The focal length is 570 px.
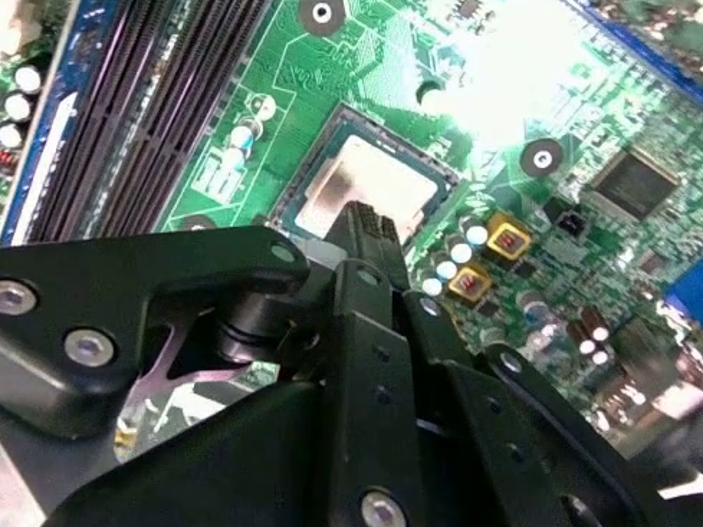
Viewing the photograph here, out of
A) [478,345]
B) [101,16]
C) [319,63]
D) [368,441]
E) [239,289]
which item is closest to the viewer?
[368,441]

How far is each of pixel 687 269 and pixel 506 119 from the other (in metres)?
0.084

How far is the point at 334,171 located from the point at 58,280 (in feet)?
0.329

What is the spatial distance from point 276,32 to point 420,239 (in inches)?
2.97

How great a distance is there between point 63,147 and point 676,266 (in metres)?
0.194

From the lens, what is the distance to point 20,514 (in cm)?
6.2

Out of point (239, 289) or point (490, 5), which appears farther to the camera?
point (490, 5)

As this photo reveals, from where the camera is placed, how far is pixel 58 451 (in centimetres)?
6.6

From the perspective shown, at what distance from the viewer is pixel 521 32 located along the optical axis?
0.500ft

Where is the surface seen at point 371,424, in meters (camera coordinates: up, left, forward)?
(-0.021, -0.003, 0.076)

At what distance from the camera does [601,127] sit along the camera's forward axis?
167 mm

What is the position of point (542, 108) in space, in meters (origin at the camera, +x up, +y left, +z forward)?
(0.044, -0.054, 0.163)

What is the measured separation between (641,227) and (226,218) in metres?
0.131

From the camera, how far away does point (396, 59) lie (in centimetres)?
15.5

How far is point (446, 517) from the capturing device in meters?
0.076

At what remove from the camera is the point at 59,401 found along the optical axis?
64mm

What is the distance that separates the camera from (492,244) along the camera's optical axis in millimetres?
176

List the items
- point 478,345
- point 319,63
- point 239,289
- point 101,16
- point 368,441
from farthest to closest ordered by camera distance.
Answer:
point 478,345
point 319,63
point 101,16
point 239,289
point 368,441

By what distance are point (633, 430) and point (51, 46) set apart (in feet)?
0.763

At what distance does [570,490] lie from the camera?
10.6cm

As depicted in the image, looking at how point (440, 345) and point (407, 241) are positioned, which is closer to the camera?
point (440, 345)

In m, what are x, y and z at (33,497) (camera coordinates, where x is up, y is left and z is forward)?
(-0.026, 0.035, 0.060)

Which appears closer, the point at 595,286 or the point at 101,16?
the point at 101,16
